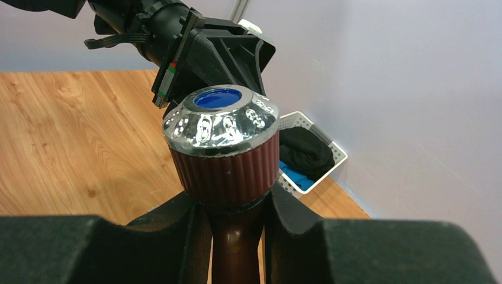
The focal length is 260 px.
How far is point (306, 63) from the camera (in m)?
0.775
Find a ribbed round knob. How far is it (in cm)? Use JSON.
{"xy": [222, 124], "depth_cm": 7.3}
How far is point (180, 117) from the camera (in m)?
0.078
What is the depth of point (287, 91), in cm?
84.0
